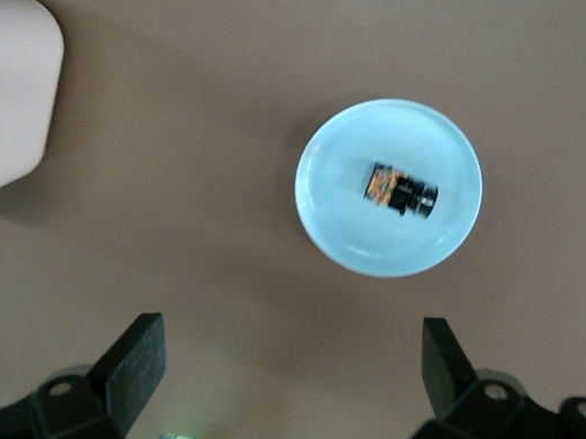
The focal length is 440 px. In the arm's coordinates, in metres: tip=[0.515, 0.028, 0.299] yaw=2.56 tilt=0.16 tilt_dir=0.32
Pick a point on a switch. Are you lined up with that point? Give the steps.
Switch: pixel (398, 189)
Where the gripper would land: (342, 156)
Gap right in the picture: about 0.055 m
Gap up in the picture: about -0.026 m
Picture right, in the arm's axes = (cos(yaw), sin(yaw)) = (cos(2.56), sin(2.56)) = (-0.836, 0.549)
Picture up, in the arm's axes = (-sin(yaw), cos(yaw)) = (-0.549, -0.836)
Move = gap right * picture right + gap up * picture up = 0.055 * (-0.836, 0.549) + (-0.026) * (-0.549, -0.836) = (-0.032, 0.052) m
New position = tip + move = (0.515, 0.028) + (-0.032, 0.052) = (0.483, 0.080) m
Length of the move = sqrt((-0.032)^2 + 0.052^2) = 0.061 m
Lined up (within 0.02 m)? 0.061 >= 0.02, so no
